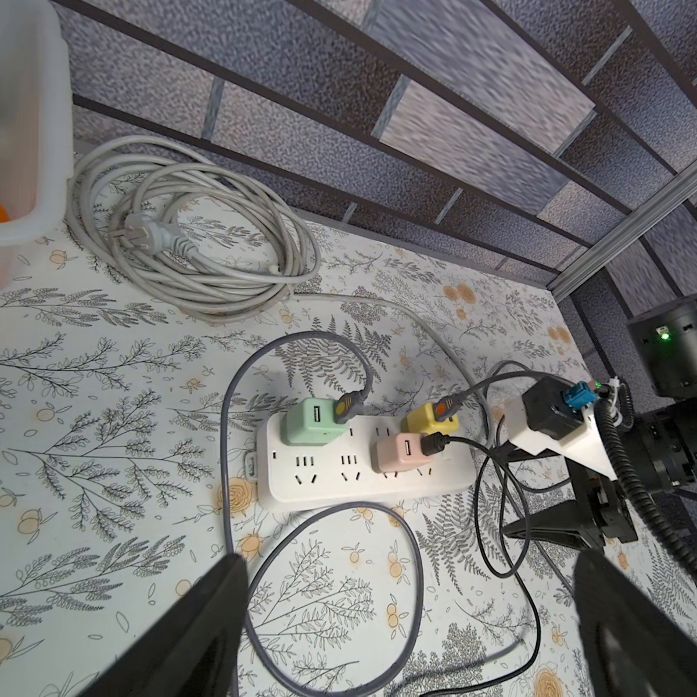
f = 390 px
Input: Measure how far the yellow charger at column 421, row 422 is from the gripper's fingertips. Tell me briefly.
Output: My estimate: 286 millimeters.
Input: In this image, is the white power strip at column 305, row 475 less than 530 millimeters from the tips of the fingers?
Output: yes
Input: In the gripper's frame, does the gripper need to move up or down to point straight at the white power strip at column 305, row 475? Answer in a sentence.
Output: Shift down.
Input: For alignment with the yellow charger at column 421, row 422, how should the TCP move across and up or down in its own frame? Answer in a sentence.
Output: Shift 15 millimeters to the right and 145 millimeters down.
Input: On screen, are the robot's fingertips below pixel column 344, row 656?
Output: No.
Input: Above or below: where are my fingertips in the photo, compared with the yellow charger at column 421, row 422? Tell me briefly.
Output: The fingertips appear below the yellow charger at column 421, row 422 in the photo.
